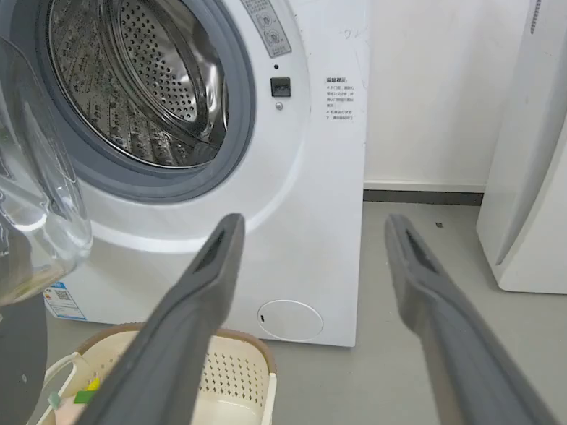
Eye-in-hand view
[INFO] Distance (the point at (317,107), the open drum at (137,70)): 60.6cm
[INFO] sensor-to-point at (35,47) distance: 48.2cm
